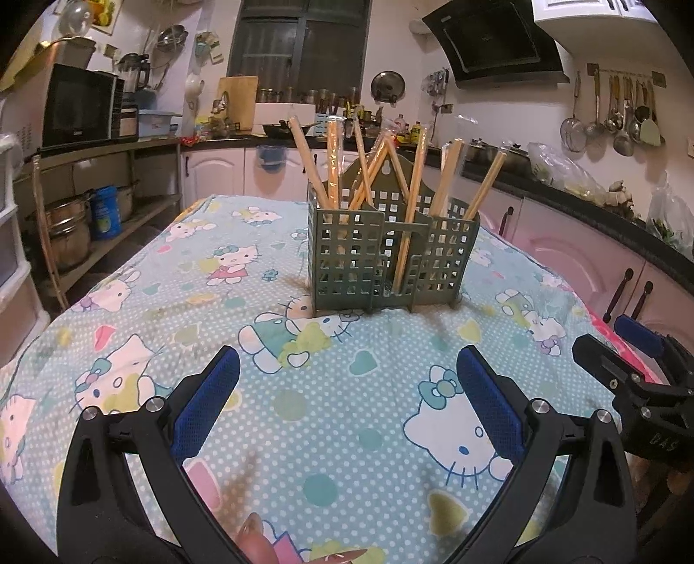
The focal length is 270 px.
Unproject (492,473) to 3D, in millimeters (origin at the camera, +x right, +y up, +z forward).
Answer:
(97, -130, 121)

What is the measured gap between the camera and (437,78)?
160.0 cm

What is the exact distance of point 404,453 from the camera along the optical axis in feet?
0.46

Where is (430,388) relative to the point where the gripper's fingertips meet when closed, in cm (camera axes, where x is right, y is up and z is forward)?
(6.6, -5.3, 5.9)

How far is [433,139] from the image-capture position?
1.76 meters

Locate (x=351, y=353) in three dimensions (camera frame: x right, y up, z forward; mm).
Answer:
(5, -64, 220)

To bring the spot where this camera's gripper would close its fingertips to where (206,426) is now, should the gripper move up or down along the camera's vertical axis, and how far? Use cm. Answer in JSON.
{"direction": "down", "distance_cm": 1.7}

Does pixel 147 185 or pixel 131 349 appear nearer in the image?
pixel 131 349

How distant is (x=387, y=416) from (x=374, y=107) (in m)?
2.31

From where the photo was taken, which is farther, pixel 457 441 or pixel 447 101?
pixel 447 101

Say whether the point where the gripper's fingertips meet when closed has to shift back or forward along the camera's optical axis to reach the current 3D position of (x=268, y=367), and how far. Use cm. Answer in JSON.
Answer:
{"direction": "forward", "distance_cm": 6.3}

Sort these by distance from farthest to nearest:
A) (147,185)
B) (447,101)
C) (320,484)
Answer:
(447,101) > (147,185) > (320,484)

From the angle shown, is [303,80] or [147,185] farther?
[303,80]

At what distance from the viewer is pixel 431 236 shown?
259mm

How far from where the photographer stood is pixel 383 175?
0.29 meters

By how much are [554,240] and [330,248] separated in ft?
1.90

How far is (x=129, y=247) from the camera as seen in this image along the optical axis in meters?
0.94

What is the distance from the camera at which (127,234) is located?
31.84 inches

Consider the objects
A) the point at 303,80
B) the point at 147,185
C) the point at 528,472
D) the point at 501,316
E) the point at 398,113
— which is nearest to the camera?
the point at 528,472

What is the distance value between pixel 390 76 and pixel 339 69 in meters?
0.42

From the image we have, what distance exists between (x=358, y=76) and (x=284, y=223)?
2.05 m

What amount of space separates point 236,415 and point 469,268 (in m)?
0.39

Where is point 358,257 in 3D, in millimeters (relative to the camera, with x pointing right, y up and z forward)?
(12, 18, 250)

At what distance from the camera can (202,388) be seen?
7.7 cm

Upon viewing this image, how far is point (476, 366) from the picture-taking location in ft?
0.30

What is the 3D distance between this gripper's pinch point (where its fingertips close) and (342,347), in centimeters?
9.7

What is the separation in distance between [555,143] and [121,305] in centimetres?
151.4
